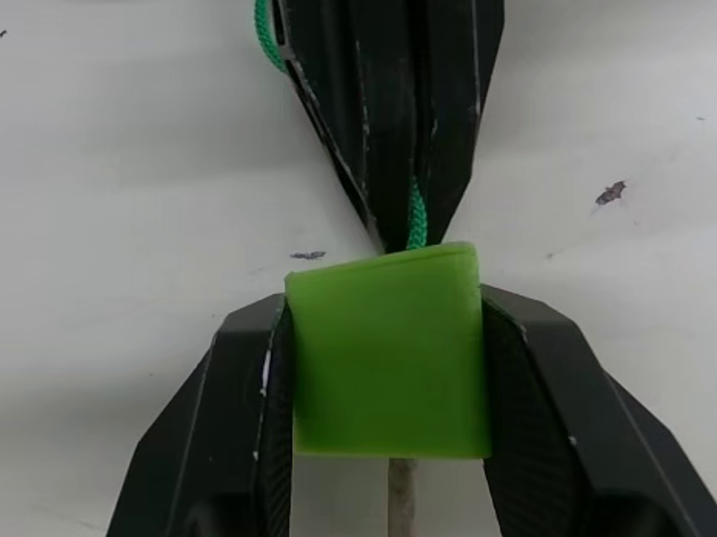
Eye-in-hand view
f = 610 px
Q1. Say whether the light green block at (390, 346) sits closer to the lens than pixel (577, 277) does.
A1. yes

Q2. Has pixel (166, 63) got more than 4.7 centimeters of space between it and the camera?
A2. yes

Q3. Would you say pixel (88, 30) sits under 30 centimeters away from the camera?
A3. yes

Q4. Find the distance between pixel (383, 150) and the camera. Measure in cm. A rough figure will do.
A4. 9 centimeters

